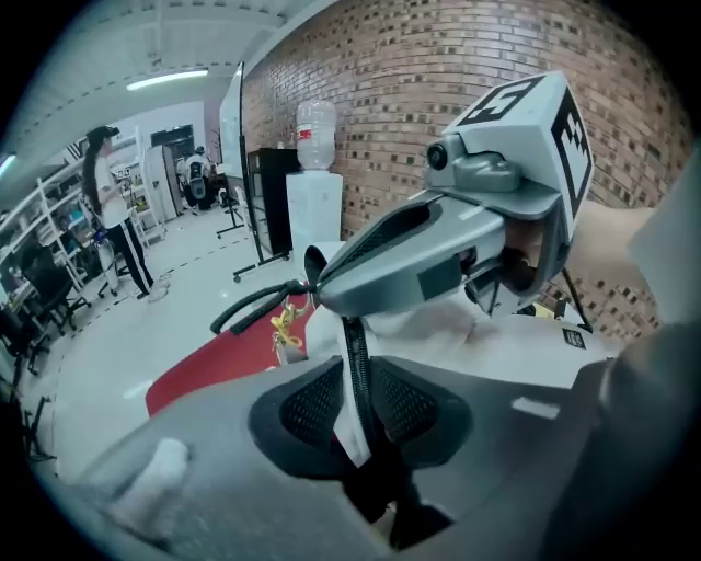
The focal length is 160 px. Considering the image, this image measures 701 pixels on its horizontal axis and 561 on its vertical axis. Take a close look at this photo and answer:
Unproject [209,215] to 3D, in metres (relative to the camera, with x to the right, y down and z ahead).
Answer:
(-3.040, -1.297, 2.766)

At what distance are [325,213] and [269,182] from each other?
680 mm

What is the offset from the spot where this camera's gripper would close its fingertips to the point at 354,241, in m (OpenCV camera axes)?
(-0.006, -0.080, 0.015)

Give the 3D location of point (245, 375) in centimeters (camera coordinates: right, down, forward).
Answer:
(-11.7, 11.0, 14.8)

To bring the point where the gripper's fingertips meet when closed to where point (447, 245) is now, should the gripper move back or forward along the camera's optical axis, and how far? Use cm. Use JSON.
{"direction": "back", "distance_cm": 3.4}

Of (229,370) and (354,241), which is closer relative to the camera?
(354,241)

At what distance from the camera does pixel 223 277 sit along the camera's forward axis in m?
1.35

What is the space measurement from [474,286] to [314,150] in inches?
44.89

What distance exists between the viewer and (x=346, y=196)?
1.23m

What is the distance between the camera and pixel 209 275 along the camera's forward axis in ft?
4.41

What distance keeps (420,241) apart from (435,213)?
2.9 centimetres

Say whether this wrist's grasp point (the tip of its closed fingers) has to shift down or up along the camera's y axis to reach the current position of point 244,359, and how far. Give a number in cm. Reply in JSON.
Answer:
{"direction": "down", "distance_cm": 4.4}

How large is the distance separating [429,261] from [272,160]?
5.311 ft

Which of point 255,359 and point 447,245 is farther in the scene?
point 255,359

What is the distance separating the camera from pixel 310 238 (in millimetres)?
1106

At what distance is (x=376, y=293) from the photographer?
92 mm

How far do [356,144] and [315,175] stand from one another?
1.267ft

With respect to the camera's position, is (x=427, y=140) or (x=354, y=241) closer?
(x=354, y=241)

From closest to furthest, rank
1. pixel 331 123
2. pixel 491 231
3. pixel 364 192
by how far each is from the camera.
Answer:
pixel 491 231 < pixel 331 123 < pixel 364 192

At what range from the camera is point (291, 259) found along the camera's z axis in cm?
163.4

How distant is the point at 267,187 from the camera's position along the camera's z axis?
4.123ft

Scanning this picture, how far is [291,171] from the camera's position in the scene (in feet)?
4.28

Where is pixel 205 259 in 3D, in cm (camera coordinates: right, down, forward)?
(-171.1, -19.7, 155.0)

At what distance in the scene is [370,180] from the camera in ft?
3.38

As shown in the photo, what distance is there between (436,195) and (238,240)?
243.4 centimetres

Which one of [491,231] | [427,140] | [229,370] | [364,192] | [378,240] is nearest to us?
[491,231]

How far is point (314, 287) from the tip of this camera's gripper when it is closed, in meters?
0.06
